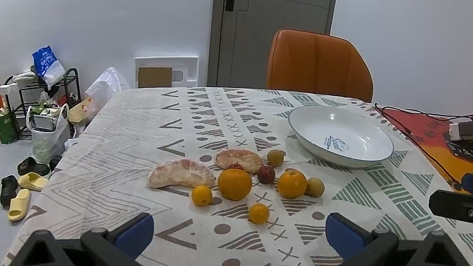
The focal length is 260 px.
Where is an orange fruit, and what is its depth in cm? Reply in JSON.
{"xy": [235, 182], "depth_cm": 31.7}
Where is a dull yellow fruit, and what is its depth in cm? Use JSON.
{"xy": [315, 185], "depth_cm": 34.1}
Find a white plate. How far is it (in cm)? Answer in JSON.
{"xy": [338, 136], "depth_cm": 50.3}
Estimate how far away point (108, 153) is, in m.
0.376
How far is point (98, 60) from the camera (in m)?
1.612
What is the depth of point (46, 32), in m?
1.382
